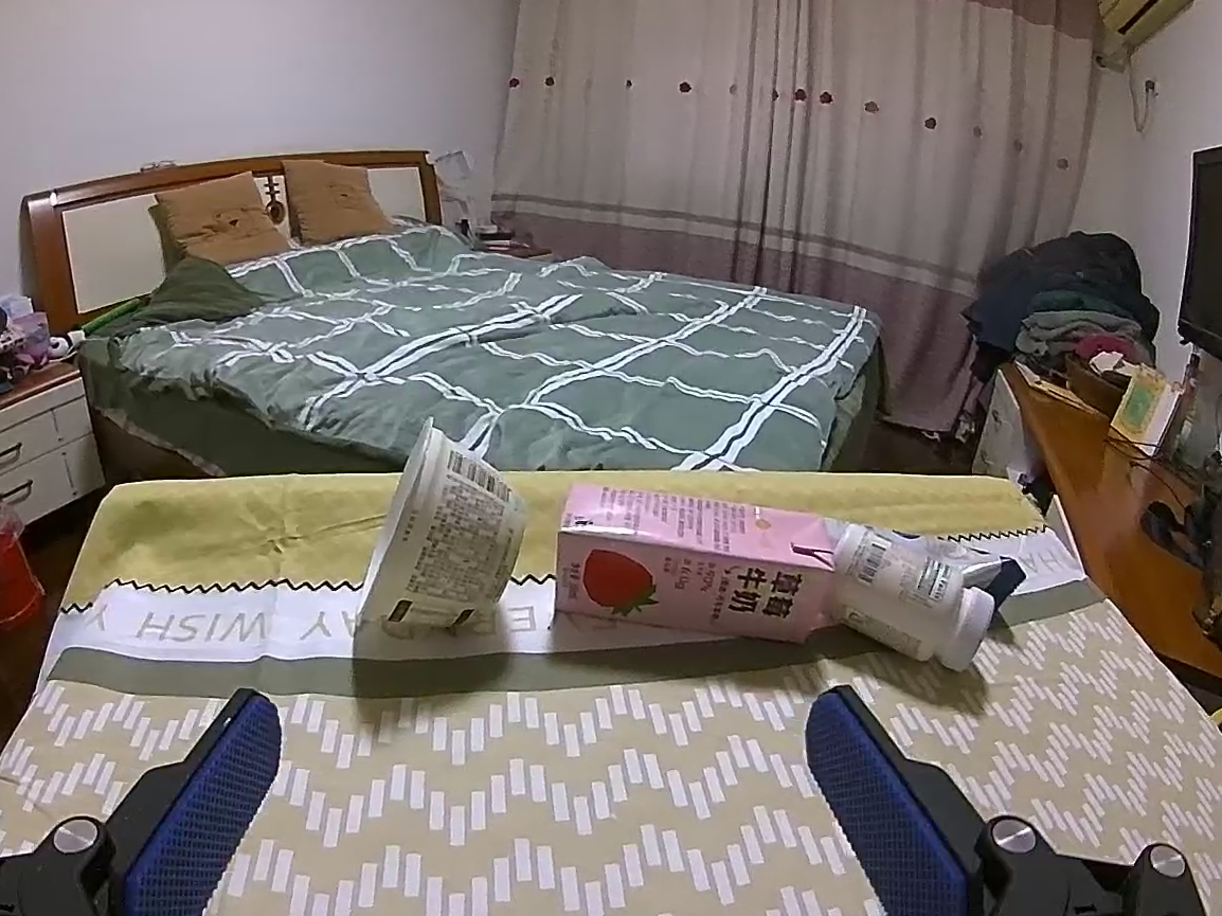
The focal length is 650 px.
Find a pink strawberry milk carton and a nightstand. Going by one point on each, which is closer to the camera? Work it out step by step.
Pink strawberry milk carton: pixel (702, 564), depth ≈ 26.8 cm
Nightstand: pixel (25, 450), depth ≈ 136.1 cm
Compare the depths: 26.8 < 136.1
Answer: pink strawberry milk carton
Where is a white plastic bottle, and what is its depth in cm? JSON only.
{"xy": [909, 598], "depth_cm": 25.6}
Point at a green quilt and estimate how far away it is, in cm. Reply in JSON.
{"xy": [538, 364], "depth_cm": 116.5}
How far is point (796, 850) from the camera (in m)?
0.19
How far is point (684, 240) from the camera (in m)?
2.90
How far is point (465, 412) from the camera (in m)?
0.95
